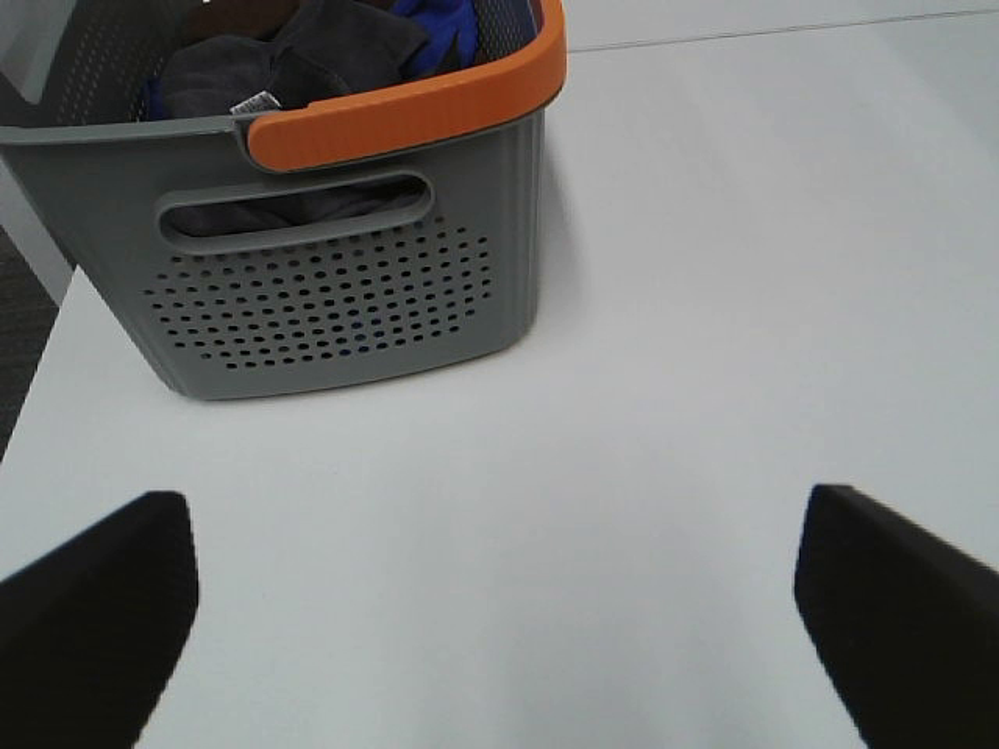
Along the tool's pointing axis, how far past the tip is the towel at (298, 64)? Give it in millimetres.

423

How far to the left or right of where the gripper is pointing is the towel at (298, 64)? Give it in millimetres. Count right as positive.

-120

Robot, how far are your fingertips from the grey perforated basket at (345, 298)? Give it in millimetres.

291

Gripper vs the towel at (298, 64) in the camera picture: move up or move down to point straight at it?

up

